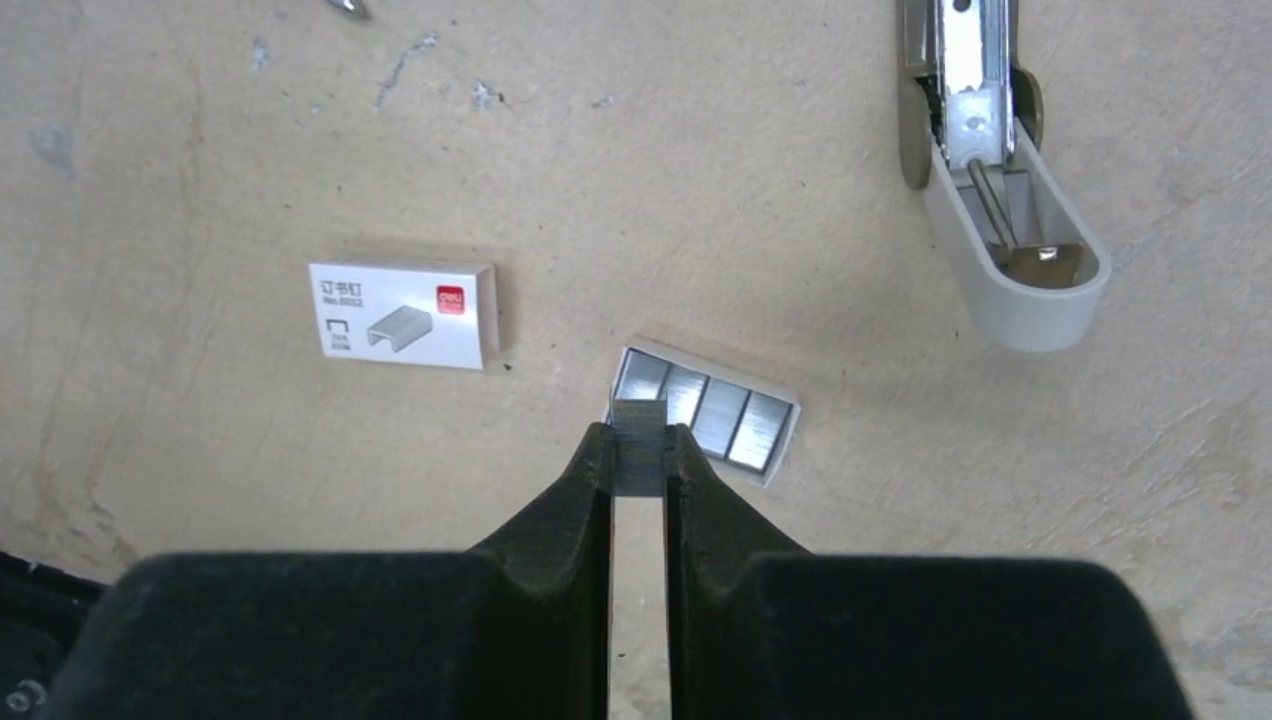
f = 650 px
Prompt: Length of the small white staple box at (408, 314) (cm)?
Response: It's 5.6 centimeters long.

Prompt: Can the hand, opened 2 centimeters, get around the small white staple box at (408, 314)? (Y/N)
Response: N

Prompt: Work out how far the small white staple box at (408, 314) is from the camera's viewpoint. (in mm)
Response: Its depth is about 197 millimeters.

